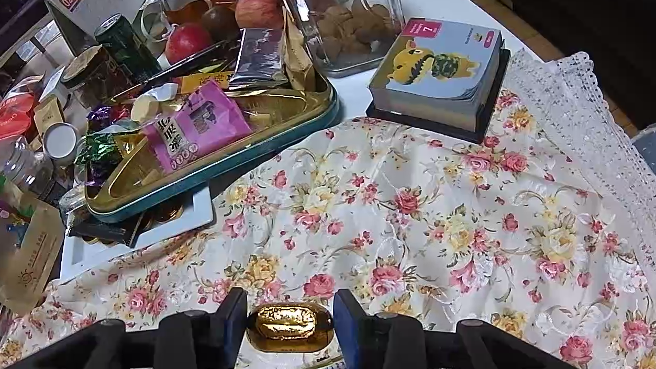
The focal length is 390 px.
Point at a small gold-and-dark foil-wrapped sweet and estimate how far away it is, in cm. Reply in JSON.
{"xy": [278, 328], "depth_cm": 12.9}
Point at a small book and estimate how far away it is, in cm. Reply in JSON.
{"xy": [438, 73], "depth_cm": 34.3}
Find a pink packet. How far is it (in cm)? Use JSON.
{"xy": [208, 122], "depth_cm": 38.4}
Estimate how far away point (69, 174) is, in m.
0.511
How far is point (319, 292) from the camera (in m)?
0.303
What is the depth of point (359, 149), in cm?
36.6
